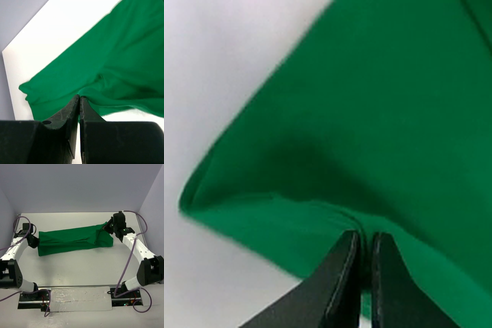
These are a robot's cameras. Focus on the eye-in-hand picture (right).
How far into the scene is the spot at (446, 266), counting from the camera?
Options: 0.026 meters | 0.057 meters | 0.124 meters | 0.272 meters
0.272 meters
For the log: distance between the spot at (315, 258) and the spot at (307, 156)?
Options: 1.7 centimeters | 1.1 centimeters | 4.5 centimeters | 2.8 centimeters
4.5 centimeters
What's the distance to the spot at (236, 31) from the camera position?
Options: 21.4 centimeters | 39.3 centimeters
21.4 centimeters
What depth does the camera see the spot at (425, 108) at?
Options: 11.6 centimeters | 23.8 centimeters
23.8 centimeters
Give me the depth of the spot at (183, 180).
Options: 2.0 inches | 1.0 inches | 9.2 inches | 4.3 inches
9.2 inches
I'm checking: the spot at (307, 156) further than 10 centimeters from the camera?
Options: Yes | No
Yes
